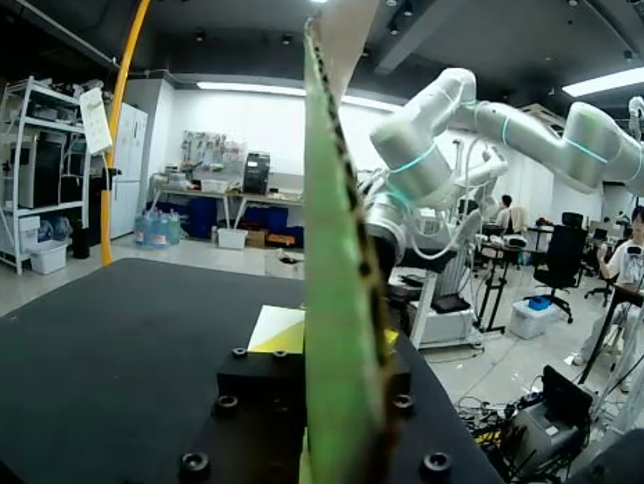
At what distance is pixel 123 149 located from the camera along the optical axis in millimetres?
3257

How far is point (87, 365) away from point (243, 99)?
490.2 cm

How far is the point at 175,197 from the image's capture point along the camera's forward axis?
13.894 feet

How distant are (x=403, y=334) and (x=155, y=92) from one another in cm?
502.4

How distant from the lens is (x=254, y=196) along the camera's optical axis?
13.811 ft

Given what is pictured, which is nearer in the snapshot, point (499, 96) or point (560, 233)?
point (560, 233)

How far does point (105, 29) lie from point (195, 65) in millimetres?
1822

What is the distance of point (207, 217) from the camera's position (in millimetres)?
4202

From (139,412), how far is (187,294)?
13.43 inches

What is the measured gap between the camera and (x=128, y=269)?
1.964 feet

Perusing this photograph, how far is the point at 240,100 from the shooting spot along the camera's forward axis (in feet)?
14.200

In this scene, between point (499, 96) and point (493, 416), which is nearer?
point (493, 416)

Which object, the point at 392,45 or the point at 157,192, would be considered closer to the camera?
the point at 392,45

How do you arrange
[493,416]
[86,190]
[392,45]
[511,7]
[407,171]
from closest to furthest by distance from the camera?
[407,171], [493,416], [511,7], [86,190], [392,45]

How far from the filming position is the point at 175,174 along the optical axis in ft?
13.512

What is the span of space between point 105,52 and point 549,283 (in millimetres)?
6374

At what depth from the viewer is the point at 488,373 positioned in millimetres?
1515

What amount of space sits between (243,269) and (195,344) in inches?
112.41

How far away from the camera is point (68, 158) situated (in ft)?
8.062

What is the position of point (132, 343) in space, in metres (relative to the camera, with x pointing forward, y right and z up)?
(0.335, -0.267, -0.150)

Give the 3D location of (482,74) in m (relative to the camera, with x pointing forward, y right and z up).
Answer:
(3.843, 2.787, 2.788)

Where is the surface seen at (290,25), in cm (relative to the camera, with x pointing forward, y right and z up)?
(339.4, -45.2, 312.7)

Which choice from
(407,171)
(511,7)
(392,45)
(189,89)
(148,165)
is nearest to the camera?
(407,171)
